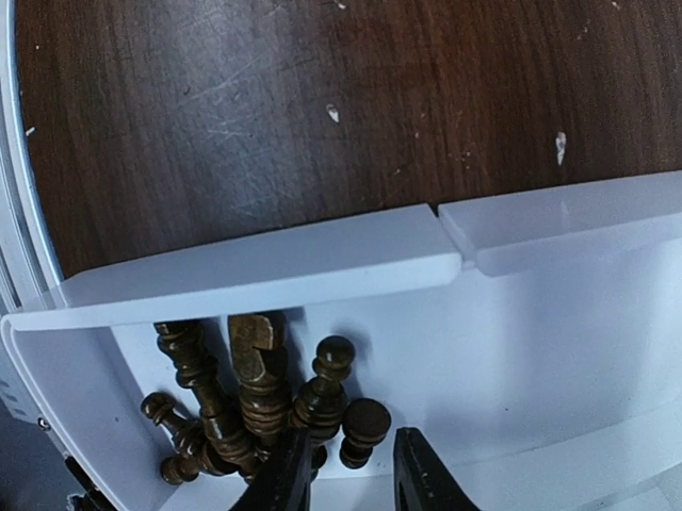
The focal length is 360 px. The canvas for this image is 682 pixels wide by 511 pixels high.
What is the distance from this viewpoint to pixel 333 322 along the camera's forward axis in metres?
0.104

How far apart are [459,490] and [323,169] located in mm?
84

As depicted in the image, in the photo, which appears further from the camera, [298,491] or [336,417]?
[336,417]

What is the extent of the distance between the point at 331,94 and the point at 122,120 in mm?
68

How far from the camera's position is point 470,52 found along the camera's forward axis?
0.082 metres

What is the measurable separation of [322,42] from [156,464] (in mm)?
174

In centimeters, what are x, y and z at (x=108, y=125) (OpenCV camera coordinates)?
(-7.8, -4.2, 9.5)

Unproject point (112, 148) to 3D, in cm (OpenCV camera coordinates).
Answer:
(-7.6, -3.4, 9.8)

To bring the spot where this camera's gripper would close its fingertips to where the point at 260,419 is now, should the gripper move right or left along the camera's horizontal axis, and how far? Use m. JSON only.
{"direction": "left", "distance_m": 0.029}

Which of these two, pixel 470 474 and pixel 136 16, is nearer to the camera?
pixel 136 16

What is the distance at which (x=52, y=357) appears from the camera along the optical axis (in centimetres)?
9.2

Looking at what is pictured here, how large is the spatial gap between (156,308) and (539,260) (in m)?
0.073

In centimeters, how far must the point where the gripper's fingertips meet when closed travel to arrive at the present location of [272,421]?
2.7

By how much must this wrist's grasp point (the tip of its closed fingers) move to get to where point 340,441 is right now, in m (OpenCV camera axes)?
(-0.004, 0.014, 0.027)

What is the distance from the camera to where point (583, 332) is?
0.099 metres

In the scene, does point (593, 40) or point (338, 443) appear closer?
point (593, 40)

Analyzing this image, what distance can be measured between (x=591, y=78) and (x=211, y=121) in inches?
4.35

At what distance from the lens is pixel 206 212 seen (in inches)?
4.01

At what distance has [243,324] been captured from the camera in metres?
0.100

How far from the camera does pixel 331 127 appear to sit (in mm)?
92

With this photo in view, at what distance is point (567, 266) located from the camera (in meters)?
0.093

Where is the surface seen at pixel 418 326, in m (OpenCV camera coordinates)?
(0.021, 0.021, 0.102)

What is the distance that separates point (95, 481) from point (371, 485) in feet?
0.359

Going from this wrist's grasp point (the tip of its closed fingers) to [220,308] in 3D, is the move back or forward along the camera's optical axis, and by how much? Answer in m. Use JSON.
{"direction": "back", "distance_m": 0.028}

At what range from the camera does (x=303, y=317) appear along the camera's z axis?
105 millimetres
